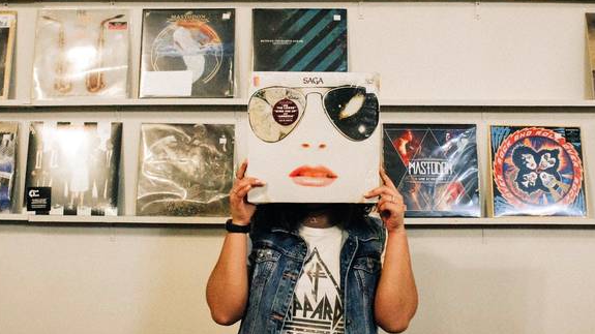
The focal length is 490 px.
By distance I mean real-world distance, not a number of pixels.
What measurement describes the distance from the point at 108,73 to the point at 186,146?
425 mm

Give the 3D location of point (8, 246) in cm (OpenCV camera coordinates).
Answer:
(-113, 31, 198)

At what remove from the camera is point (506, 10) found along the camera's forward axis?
6.27ft

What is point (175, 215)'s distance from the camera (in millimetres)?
1870

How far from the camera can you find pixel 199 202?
1870 mm

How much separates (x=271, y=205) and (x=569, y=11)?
1477mm

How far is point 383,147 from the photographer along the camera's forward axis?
6.11 feet

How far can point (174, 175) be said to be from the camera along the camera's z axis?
190cm

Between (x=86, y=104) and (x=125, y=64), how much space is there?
0.71ft

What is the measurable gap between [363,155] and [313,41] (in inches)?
32.1

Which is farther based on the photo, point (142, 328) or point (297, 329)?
point (142, 328)

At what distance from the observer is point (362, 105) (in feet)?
4.02

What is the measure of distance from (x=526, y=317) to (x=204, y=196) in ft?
4.28

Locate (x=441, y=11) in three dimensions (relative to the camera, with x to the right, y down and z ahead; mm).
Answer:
(579, -624, 1921)

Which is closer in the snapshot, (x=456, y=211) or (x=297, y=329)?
(x=297, y=329)

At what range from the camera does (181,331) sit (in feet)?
6.23

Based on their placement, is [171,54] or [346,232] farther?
[171,54]

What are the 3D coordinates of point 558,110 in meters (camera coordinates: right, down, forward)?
(1.02, -0.22, 1.86)

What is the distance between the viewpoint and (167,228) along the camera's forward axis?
1.93 metres

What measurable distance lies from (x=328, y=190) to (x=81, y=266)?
1.20 metres

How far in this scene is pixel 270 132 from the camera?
4.05ft
